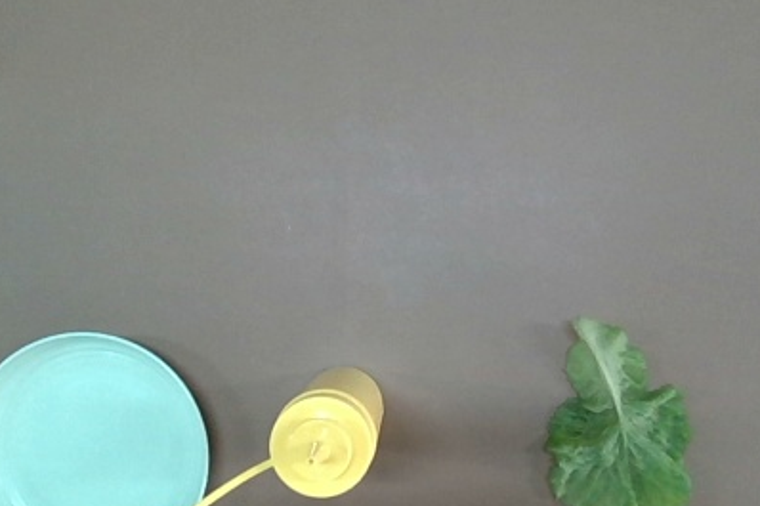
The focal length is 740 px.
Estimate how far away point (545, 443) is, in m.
0.605
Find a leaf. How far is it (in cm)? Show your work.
Pixel: (619, 438)
Edges: (550, 420), (688, 420)
Size in the image = 688 − 550 = 138 px
Physical size ≈ 11.1 cm
Distance from the camera = focal length × physical size ÷ size in the image = 740 × 11.1 ÷ 138 = 59.5 cm
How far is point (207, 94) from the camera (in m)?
0.600
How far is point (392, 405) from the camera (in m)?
0.605
